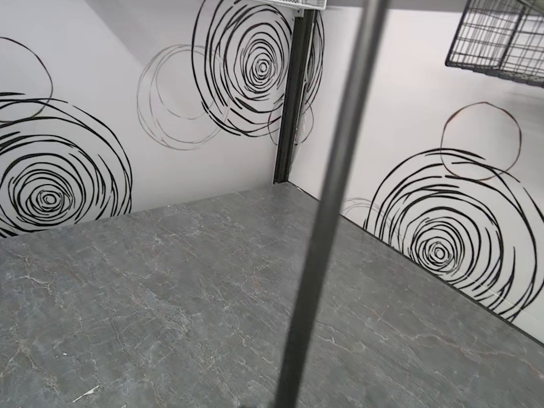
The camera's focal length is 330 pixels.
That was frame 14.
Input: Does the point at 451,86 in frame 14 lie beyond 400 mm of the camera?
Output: Yes.
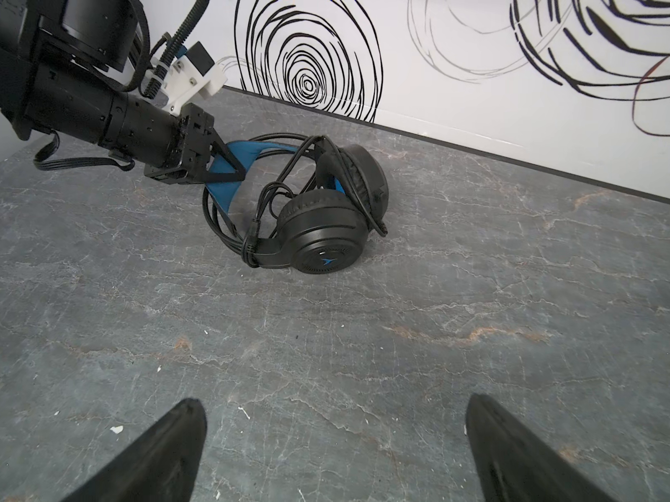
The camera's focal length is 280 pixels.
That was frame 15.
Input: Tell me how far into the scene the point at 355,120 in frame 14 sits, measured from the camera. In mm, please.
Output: 66
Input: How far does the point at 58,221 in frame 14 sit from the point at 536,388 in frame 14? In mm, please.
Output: 785
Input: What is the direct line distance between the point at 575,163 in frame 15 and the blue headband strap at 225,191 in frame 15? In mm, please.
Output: 539
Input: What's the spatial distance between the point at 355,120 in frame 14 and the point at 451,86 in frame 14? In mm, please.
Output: 608
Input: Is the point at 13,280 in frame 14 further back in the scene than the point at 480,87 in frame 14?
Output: No.
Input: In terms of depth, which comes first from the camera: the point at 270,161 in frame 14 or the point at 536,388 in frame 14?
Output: point at 536,388 in frame 14
